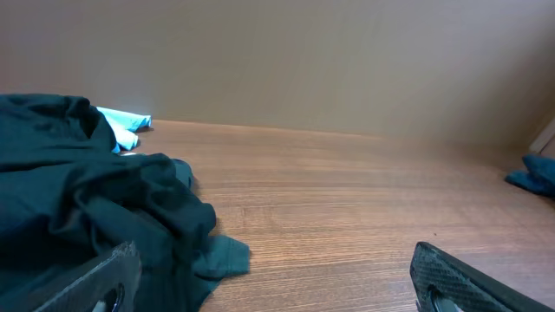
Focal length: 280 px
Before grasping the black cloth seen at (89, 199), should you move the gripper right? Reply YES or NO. NO
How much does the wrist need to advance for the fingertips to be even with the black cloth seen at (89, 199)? 9.9 centimetres
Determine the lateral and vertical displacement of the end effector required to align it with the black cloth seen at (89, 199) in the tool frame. left: 13.8 centimetres / down: 4.6 centimetres
